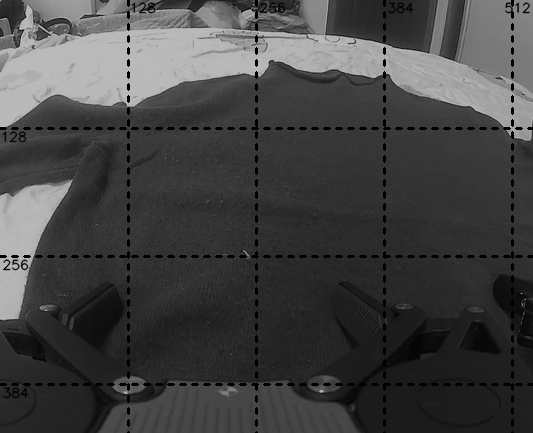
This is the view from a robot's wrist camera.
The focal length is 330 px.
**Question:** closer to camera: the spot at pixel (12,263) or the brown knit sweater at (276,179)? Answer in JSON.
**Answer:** {"value": "spot at pixel (12,263)"}

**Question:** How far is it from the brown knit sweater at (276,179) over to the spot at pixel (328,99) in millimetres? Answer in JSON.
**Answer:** {"value_mm": 167}

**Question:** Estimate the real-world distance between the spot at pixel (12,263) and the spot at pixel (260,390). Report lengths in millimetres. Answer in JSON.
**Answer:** {"value_mm": 159}

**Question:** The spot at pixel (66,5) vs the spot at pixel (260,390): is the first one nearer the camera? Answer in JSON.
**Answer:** {"value": false}

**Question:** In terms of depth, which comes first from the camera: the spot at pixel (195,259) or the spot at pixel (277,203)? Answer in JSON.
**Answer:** {"value": "spot at pixel (195,259)"}

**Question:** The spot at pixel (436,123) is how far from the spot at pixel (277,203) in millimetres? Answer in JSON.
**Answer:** {"value_mm": 236}

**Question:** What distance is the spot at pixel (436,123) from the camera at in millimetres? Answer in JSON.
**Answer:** {"value_mm": 320}

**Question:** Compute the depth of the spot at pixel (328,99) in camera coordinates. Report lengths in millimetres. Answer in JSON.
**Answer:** {"value_mm": 336}

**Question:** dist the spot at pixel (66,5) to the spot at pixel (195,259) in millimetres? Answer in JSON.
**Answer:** {"value_mm": 2913}

